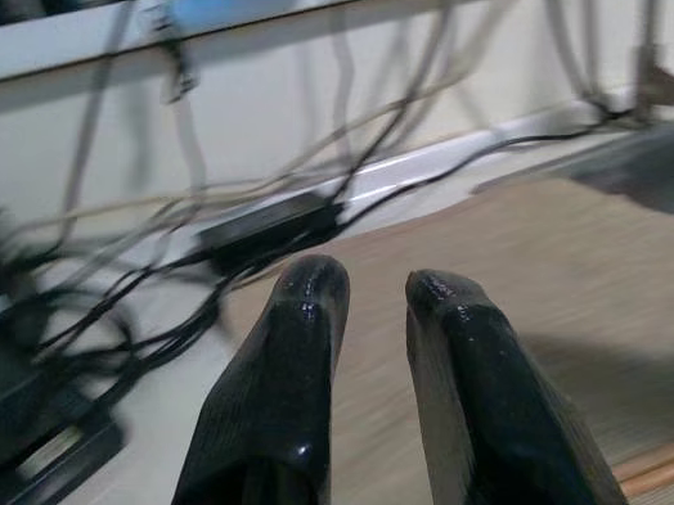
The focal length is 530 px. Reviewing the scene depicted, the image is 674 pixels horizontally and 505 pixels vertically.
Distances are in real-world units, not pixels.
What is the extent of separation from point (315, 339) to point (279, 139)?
455 mm

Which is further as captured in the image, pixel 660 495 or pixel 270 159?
pixel 270 159

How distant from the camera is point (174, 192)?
48.4 centimetres

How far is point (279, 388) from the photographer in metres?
0.063

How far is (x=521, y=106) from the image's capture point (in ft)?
1.967

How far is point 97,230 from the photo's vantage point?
0.463 m

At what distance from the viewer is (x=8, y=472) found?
248 mm

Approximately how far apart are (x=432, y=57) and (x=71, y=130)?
1.150 feet

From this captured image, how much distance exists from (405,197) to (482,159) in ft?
0.374

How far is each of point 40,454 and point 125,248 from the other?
0.236 metres

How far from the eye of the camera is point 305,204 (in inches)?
18.96

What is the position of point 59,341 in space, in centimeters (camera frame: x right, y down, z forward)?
(-20.1, 6.4, 37.2)

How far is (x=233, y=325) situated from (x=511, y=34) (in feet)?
1.421

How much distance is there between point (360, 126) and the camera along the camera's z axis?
1.723ft

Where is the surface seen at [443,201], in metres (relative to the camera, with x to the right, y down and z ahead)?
(0.097, -0.047, 0.479)

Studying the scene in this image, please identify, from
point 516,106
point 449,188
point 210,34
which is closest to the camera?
point 210,34

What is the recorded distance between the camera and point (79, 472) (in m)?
0.266

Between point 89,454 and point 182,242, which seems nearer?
point 89,454

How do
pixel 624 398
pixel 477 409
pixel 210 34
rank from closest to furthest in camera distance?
pixel 477 409 < pixel 624 398 < pixel 210 34

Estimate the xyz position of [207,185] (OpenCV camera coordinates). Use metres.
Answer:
(-0.124, -0.063, 0.494)

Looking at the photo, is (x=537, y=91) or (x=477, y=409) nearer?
(x=477, y=409)

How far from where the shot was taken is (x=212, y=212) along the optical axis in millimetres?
489

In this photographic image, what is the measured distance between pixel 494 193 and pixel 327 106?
0.595 ft
